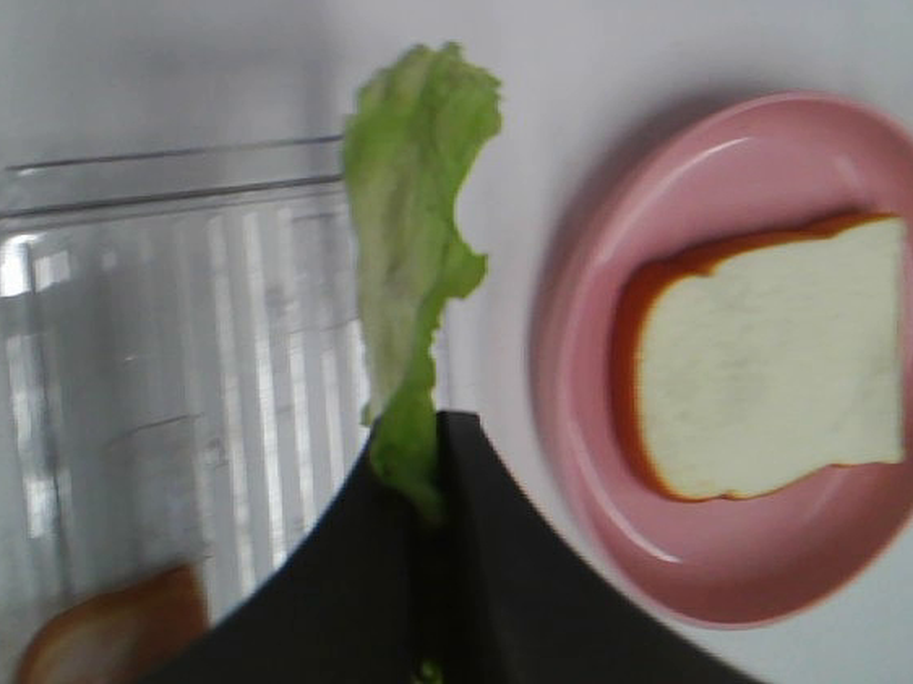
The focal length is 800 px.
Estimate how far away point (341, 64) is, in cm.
27.2
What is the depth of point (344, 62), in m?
0.272
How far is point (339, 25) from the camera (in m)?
0.270
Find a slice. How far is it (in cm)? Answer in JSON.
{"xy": [756, 360], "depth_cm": 31.5}
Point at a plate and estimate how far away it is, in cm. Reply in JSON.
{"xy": [792, 158], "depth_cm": 33.2}
